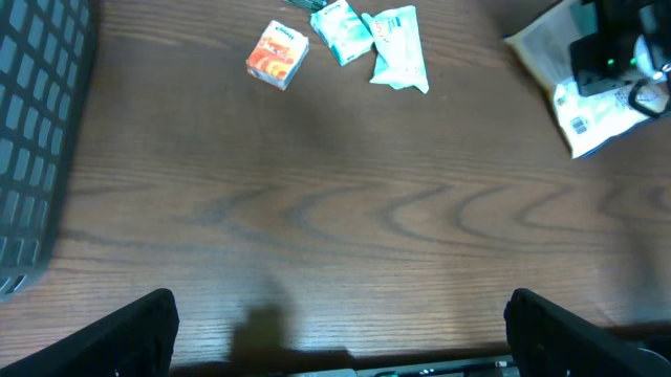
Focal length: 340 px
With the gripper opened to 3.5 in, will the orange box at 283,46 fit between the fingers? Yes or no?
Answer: yes
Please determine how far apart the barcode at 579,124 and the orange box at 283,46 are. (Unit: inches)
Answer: 16.8 in
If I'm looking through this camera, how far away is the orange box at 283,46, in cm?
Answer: 42.1 cm
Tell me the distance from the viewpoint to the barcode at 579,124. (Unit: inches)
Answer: 19.0 in
